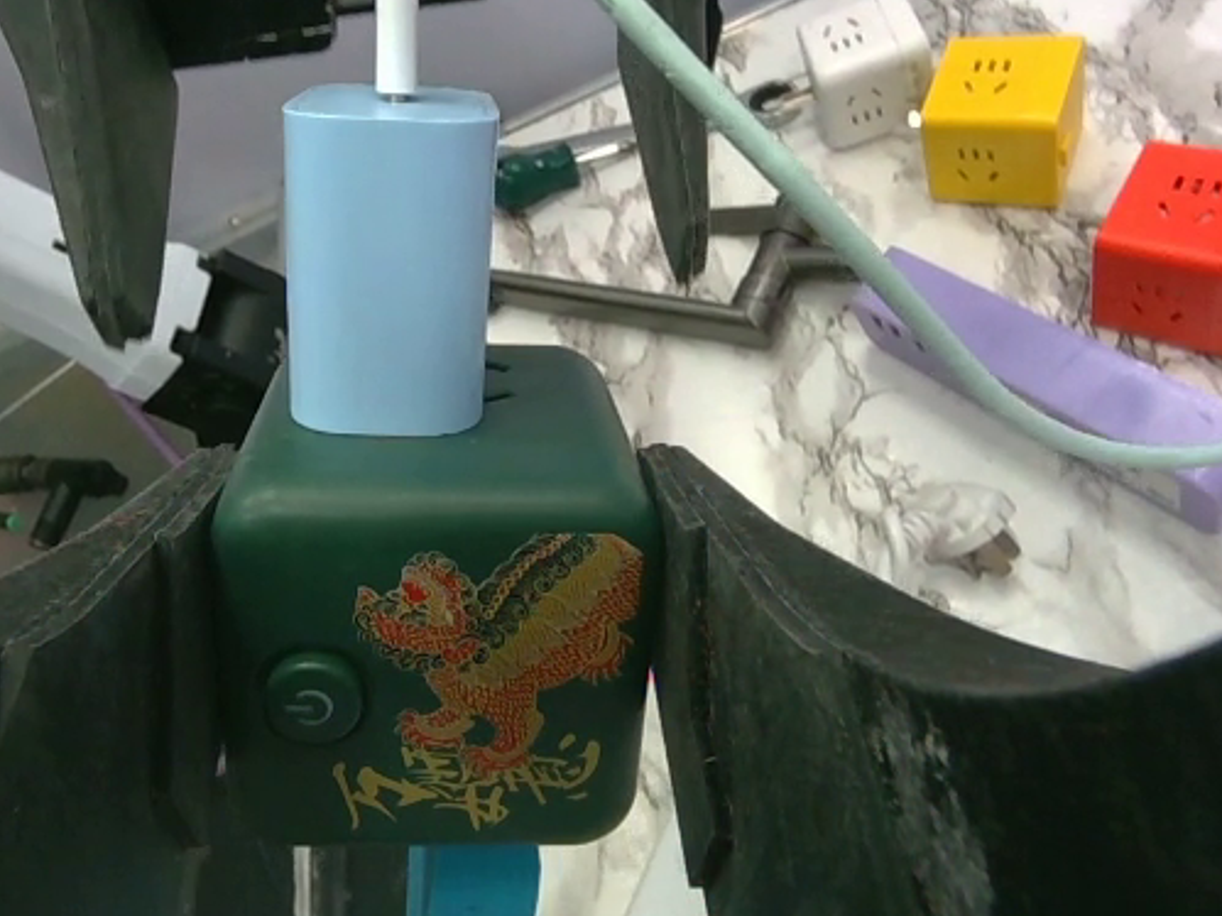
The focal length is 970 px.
Prompt: In a swap of the dark green cube socket and the purple strip, is the purple strip's trip across the image toward the right or left?
Response: left

Prompt: A card covers exactly one half of the image, right or left. Which half must it be if the light blue plug is showing?
Response: right

Prompt: Interpolating halfway from the red cube at (1181,251) toward the light blue plug, is the new point to the right or left of where you started?
Response: left

Prompt: In a re-render with exponential distance fog, which would show weaker contrast, the light blue plug or the purple strip?
Response: the purple strip

Prompt: If the goal is to get the purple strip nearer the photo's vertical midline, should I tap its right or left side?
Response: right

Prompt: Suppose one were moved onto the camera's line of sight to the other, both keeping their distances. Which of the light blue plug or the purple strip would do the blocking?
Response: the light blue plug

